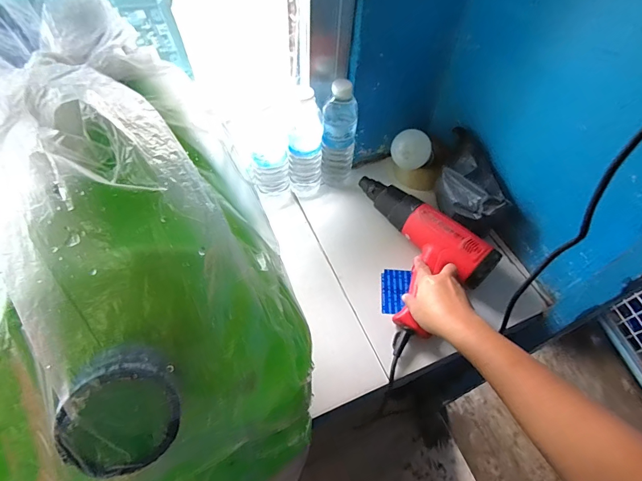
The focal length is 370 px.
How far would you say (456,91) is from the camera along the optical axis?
2.062ft

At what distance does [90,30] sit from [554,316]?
0.65 m

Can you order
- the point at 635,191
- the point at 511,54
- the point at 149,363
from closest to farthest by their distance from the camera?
the point at 149,363 < the point at 635,191 < the point at 511,54

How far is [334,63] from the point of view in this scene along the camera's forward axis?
0.58m

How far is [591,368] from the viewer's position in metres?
1.43

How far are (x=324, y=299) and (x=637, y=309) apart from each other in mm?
1305

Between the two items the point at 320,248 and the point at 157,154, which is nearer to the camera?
the point at 157,154

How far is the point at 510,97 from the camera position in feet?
1.82

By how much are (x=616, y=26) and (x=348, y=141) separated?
1.186 feet

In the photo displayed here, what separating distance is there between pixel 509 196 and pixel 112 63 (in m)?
0.59

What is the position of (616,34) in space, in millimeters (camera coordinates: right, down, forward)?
(316, -220, 397)

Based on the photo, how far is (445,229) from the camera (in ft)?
1.92

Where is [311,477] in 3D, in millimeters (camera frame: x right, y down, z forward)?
(-28, 707, 1104)

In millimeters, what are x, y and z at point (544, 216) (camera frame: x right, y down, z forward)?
(345, -36, 571)

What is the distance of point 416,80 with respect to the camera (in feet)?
2.11

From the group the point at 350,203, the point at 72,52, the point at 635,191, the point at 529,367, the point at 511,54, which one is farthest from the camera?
the point at 350,203

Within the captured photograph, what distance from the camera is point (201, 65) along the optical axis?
20.23 inches

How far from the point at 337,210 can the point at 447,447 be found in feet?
3.14

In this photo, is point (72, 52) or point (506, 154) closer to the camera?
point (72, 52)

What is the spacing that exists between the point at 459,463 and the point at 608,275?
96.6 centimetres

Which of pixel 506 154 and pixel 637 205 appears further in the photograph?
pixel 506 154

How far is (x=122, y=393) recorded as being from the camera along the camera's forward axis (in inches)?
4.80

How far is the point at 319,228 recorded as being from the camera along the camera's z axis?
67.1cm
